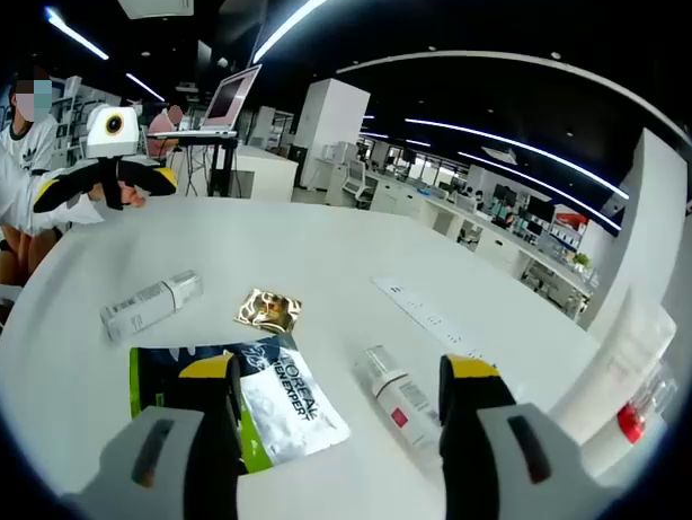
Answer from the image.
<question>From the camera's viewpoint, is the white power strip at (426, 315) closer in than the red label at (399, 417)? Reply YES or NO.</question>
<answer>NO</answer>
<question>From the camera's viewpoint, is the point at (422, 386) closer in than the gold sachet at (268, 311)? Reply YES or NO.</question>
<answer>YES</answer>
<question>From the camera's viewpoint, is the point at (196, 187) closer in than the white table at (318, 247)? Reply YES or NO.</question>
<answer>NO</answer>
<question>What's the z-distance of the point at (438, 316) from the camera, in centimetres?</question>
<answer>34.4 cm</answer>
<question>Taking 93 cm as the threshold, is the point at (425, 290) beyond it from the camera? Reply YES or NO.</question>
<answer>NO</answer>
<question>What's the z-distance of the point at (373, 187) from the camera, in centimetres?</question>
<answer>321.8 cm</answer>
